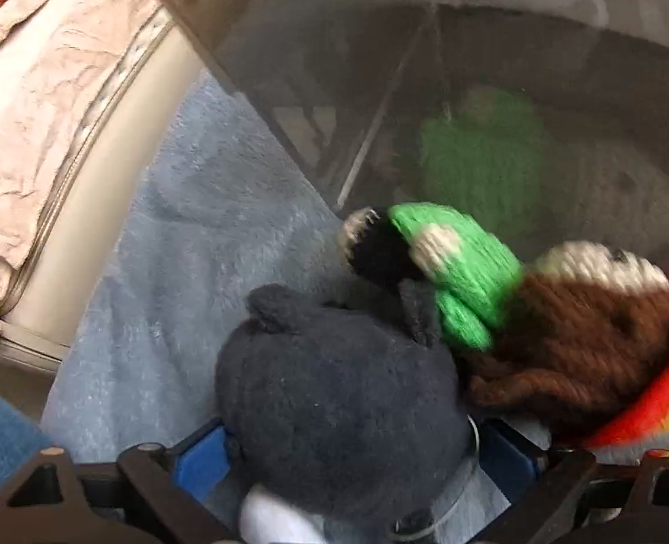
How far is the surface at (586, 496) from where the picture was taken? The surface at (586, 496) sits about 7 centimeters away.
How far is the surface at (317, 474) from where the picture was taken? The surface at (317, 474) sits about 11 centimeters away.
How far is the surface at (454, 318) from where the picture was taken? The surface at (454, 318) sits about 15 centimeters away.
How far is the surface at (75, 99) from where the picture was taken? The surface at (75, 99) sits about 50 centimeters away.
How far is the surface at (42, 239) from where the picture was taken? The surface at (42, 239) sits about 46 centimeters away.
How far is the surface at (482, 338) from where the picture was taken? The surface at (482, 338) sits about 14 centimeters away.
